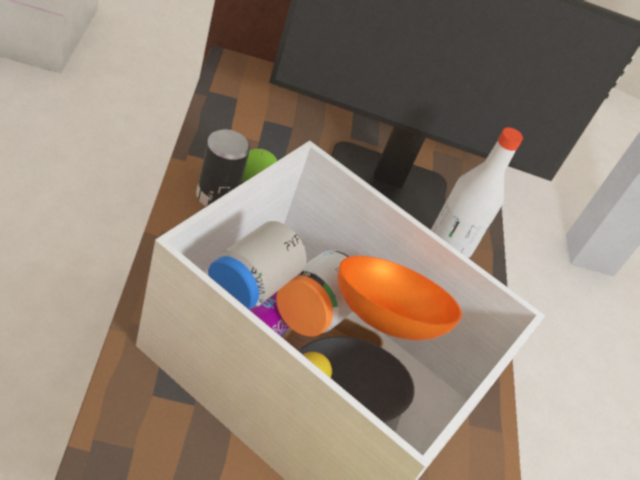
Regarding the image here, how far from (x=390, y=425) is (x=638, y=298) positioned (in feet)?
5.538

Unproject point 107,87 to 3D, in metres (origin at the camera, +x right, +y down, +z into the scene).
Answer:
(-0.650, -0.467, 2.533)

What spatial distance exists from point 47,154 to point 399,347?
1.410 metres

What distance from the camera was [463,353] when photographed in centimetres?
117.2

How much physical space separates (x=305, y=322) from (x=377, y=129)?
62.5cm

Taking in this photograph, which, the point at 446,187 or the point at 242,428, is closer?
the point at 242,428

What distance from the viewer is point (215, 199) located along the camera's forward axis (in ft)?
4.314

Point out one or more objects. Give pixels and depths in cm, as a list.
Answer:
- monitor [455,80]: 129.5 cm

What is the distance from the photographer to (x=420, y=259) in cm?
113.6

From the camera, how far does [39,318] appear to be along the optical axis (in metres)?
1.929

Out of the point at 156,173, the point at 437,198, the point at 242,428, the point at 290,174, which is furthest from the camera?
the point at 156,173

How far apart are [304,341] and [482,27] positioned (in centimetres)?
53.2

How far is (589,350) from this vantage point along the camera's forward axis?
233.3cm

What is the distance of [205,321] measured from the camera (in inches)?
39.05

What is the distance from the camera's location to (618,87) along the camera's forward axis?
334.8 cm

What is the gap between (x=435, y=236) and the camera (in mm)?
1106

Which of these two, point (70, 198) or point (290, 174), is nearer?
point (290, 174)

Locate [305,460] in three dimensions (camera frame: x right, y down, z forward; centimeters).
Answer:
(-1.8, 26.7, 100.4)
